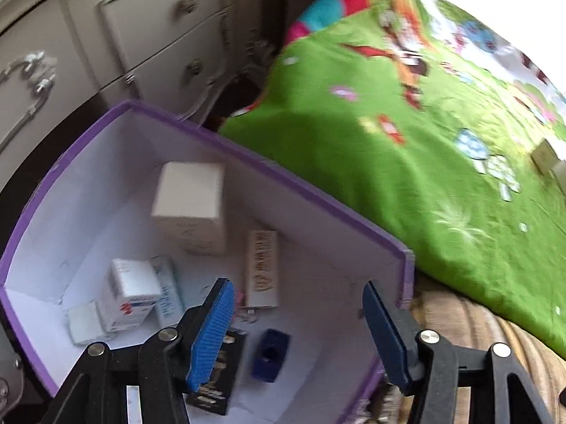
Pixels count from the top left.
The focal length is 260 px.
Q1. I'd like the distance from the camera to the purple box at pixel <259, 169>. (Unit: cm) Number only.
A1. 19.3

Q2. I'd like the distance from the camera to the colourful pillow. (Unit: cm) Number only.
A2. 22.5

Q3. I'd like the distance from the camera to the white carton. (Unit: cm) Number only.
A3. 18.6

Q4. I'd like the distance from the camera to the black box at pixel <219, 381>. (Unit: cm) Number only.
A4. 18.6

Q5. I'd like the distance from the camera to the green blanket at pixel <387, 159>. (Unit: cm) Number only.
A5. 18.7

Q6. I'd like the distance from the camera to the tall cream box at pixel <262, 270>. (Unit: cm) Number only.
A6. 25.4

